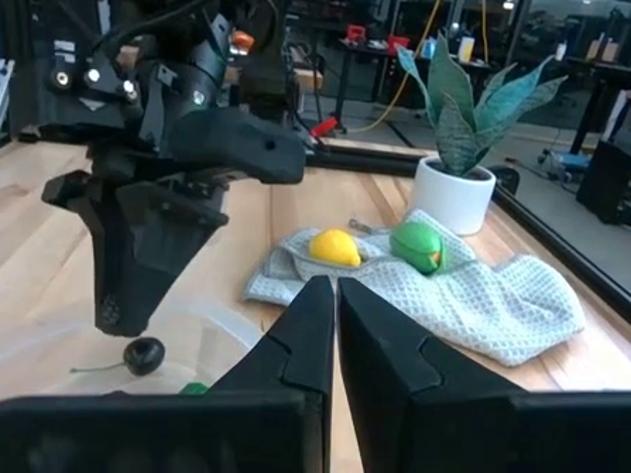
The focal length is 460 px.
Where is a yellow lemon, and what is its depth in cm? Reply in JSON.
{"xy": [333, 246], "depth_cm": 43.0}
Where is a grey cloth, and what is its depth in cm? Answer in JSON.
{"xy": [503, 309], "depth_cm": 40.8}
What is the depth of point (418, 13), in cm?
438.8
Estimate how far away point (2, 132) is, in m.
0.640
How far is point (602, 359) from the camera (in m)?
0.392
